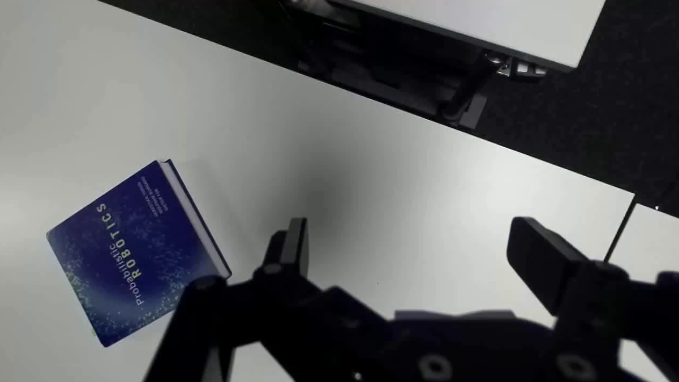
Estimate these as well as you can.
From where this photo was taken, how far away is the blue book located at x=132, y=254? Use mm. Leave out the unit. 563
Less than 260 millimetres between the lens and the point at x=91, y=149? No.
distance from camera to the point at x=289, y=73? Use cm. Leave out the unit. 55.3
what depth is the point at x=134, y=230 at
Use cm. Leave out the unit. 56.1
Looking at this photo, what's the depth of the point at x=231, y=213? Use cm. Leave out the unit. 57.1
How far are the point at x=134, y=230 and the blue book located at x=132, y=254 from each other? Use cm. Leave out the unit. 3.8
